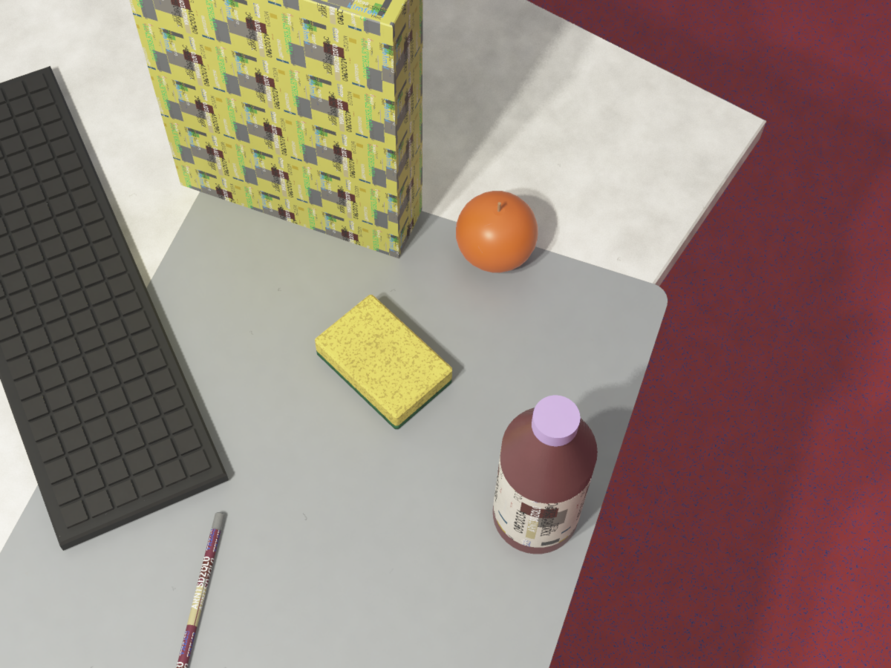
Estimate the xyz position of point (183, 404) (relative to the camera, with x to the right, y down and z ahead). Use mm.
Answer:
(-201, 54, 999)

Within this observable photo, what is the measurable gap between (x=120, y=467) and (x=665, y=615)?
104.8 centimetres

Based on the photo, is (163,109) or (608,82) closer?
(163,109)

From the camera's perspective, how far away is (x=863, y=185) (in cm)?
217.2

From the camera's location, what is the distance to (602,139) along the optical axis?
1.148 metres

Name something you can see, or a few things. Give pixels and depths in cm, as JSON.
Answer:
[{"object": "bottle", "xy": [543, 476], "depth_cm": 85.2}, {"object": "keyboard", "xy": [85, 335], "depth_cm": 102.6}]

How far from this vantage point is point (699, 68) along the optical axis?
2285mm

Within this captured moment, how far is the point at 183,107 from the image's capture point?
39.80 inches

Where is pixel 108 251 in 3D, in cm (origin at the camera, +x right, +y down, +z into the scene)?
(-27.5, -6.7, 106.4)

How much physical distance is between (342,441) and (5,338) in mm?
279

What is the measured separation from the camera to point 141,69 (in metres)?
1.177

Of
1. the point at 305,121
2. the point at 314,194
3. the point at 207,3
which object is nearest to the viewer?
the point at 207,3

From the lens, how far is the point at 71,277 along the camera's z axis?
1051mm

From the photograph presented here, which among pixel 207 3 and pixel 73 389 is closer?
pixel 207 3

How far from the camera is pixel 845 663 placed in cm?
178.9

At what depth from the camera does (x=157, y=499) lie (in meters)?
0.965

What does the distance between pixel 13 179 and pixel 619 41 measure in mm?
1440

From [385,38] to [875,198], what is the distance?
151.2 cm
